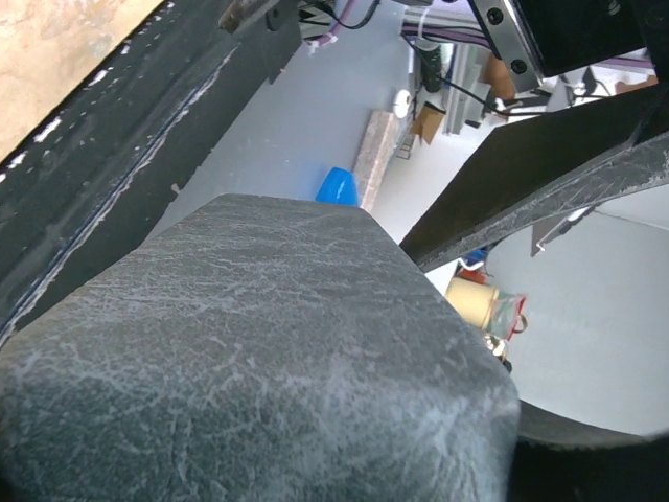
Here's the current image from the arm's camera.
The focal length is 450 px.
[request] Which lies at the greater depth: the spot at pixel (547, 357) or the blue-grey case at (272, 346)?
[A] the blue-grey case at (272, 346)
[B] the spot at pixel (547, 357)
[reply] B
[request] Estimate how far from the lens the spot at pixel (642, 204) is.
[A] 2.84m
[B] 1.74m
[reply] A
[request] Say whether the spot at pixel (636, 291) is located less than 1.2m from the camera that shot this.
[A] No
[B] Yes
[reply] A
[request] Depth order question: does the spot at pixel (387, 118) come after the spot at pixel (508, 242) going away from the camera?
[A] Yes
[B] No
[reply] B
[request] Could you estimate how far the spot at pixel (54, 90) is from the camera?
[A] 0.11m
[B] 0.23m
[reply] B
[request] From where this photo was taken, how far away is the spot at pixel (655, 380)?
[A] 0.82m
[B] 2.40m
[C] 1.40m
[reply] B
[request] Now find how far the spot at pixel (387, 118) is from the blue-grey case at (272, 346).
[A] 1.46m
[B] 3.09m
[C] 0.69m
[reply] C
